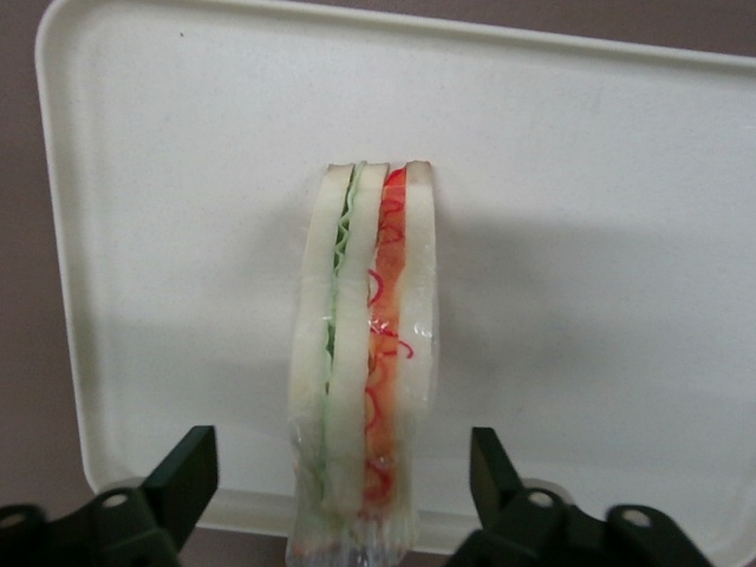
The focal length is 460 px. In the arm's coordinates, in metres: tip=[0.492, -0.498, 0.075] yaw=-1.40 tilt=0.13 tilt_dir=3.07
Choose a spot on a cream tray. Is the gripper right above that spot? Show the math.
Cream tray: at (614, 236)
Going straight down, the gripper lands at: (347, 436)
Error right in the picture ≈ 0.118 m
Error up in the picture ≈ 0.059 m
Picture right, in the arm's axes = (cos(yaw), sin(yaw)) = (cos(-1.40), sin(-1.40)) = (0.170, -0.985)
Picture up, in the arm's axes = (-sin(yaw), cos(yaw)) = (0.985, 0.170)
Move = error right × picture right + error up × picture up = 0.118 × (0.170, -0.985) + 0.059 × (0.985, 0.170) = (0.078, -0.106) m
Target = tip + move = (0.492, -0.498) + (0.078, -0.106) = (0.570, -0.604) m
Length of the move = √(0.078² + (-0.106)²) = 0.132 m
Lined up (within 0.02 m)? 0.132 ≥ 0.02, so no
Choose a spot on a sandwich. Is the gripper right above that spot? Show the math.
Sandwich: at (364, 367)
Going straight down, the gripper lands at: (347, 436)
Error right in the picture ≈ 0.007 m
Error up in the picture ≈ 0.027 m
Picture right, in the arm's axes = (cos(yaw), sin(yaw)) = (cos(-1.40), sin(-1.40)) = (0.170, -0.985)
Picture up, in the arm's axes = (-sin(yaw), cos(yaw)) = (0.985, 0.170)
Move = error right × picture right + error up × picture up = 0.007 × (0.170, -0.985) + 0.027 × (0.985, 0.170) = (0.028, -0.002) m
Target = tip + move = (0.492, -0.498) + (0.028, -0.002) = (0.520, -0.500) m
Length of the move = √(0.028² + (-0.002)²) = 0.028 m
Lined up (within 0.02 m)? 0.028 ≥ 0.02, so no
